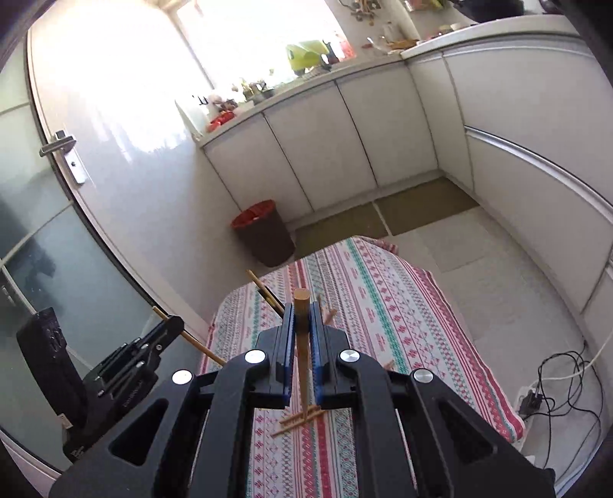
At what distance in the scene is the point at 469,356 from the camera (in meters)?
0.30

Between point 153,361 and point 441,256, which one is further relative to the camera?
point 441,256

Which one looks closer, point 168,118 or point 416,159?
point 168,118

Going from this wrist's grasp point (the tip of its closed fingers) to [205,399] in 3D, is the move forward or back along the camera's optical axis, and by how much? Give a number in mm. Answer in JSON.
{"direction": "back", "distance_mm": 71}

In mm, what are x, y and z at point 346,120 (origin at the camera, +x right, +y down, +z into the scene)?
(226, -675, 1052)

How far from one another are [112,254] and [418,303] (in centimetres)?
71.2

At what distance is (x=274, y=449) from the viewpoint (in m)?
0.32

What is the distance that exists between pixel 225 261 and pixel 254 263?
27.5cm

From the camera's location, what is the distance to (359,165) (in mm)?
1200

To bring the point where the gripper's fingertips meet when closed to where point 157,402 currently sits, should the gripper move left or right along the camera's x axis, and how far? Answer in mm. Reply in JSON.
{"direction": "left", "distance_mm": 42}

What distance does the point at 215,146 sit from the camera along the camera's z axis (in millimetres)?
1152

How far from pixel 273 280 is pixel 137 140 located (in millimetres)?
780

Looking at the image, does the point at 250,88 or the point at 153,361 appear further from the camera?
the point at 250,88

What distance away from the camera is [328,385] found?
0.207ft

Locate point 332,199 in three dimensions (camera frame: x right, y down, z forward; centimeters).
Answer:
(17.5, -31.0, 134.0)

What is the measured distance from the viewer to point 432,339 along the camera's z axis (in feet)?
1.18

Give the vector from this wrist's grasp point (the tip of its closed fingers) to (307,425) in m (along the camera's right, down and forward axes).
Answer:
(0.008, 0.268, 0.207)

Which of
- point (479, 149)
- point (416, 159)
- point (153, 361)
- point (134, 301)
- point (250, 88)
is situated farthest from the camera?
point (250, 88)

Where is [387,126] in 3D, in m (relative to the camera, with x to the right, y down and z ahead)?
(0.442, -0.661, 1.050)

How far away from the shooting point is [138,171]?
2.255 ft

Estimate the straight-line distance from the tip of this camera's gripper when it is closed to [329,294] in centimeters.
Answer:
45.6

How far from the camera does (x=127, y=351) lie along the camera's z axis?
17.1 cm

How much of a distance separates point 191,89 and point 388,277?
1619 mm

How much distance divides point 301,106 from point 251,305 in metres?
0.97

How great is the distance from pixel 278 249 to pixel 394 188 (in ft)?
2.48

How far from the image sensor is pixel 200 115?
1193mm

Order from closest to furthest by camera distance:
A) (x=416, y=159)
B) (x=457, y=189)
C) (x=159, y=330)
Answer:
(x=159, y=330), (x=457, y=189), (x=416, y=159)
